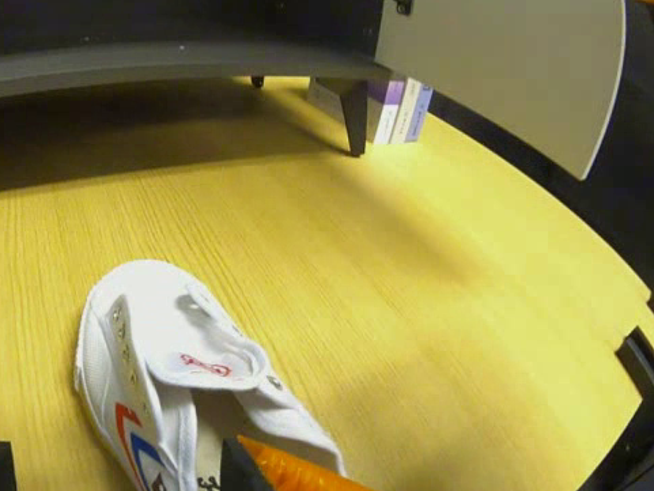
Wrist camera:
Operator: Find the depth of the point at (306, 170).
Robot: 45.5 cm
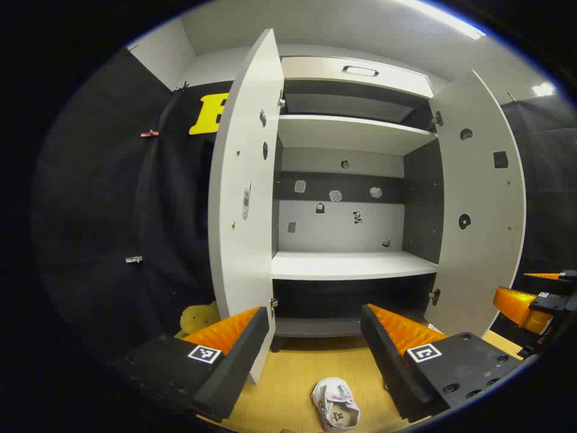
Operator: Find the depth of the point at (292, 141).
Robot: 65.2 cm
